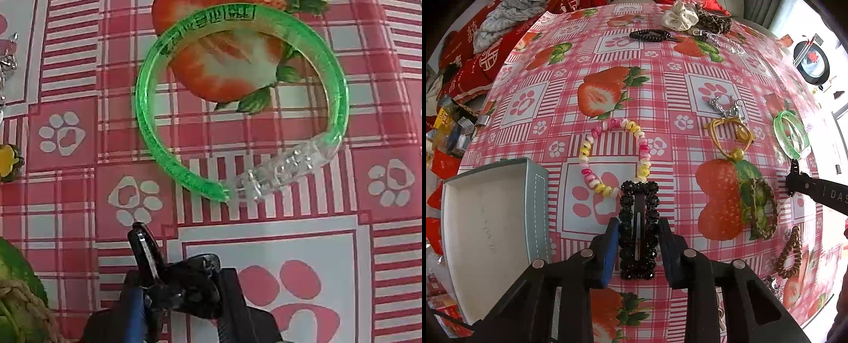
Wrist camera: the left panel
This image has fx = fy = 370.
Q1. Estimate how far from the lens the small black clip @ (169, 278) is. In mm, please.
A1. 115

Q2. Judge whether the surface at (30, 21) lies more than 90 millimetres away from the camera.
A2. yes

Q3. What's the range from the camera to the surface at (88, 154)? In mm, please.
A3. 135

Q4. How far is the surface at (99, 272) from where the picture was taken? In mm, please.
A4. 127

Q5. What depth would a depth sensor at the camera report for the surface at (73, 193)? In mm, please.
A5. 133

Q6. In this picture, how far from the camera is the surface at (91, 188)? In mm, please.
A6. 133

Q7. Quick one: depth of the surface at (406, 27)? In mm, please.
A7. 144

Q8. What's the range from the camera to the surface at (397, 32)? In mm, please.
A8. 143

